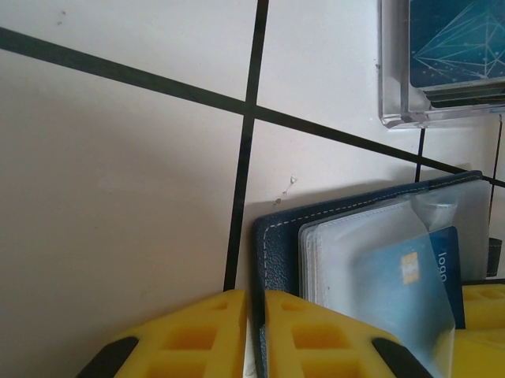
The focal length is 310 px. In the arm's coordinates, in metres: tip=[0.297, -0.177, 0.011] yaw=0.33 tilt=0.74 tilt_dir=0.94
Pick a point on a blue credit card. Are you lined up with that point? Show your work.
Blue credit card: at (456, 35)
Going straight down, the gripper lands at: (253, 303)
Gap right in the image: about 0.074 m
Gap up in the image: about 0.089 m
Image right, in the arm's axes = (cos(yaw), sin(yaw)) = (cos(0.33), sin(0.33)) = (0.946, 0.324)
Image up, in the arm's axes = (-sin(yaw), cos(yaw)) = (-0.324, 0.946)
Move = gap right * image right + gap up * image up = 0.074 * (0.946, 0.324) + 0.089 * (-0.324, 0.946) = (0.041, 0.108) m
Target = tip + move = (0.297, -0.177) + (0.041, 0.108) = (0.338, -0.069) m
Distance to move = sqrt(0.041^2 + 0.108^2) = 0.116 m
Lined up (within 0.02 m)? 0.116 >= 0.02, so no
